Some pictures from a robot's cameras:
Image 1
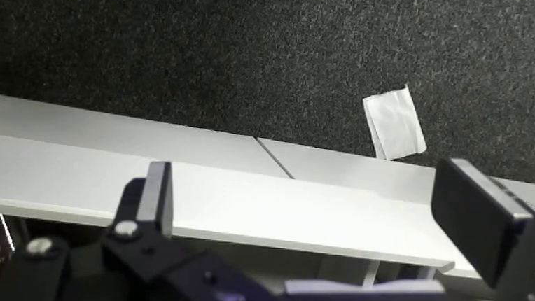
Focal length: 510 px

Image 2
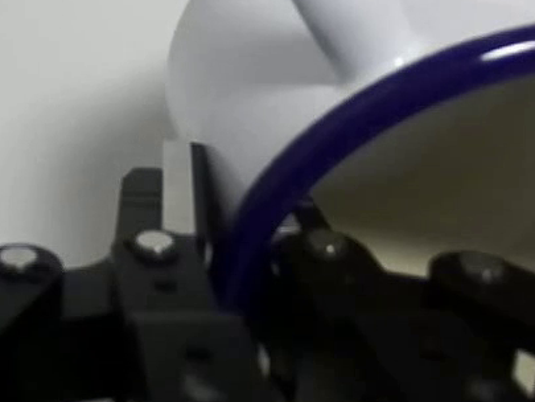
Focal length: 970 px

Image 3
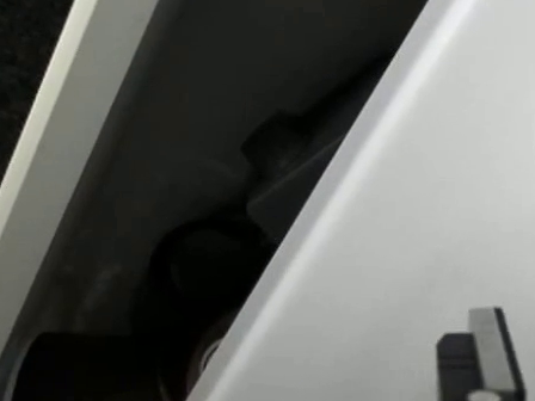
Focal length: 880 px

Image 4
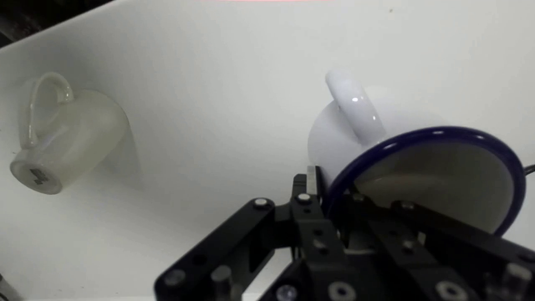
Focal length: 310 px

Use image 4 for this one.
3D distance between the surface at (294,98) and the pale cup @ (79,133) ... 214 mm
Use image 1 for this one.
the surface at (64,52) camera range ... 1149 mm
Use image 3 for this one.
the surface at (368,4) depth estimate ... 381 mm
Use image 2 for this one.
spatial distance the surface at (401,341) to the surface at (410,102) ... 42 mm
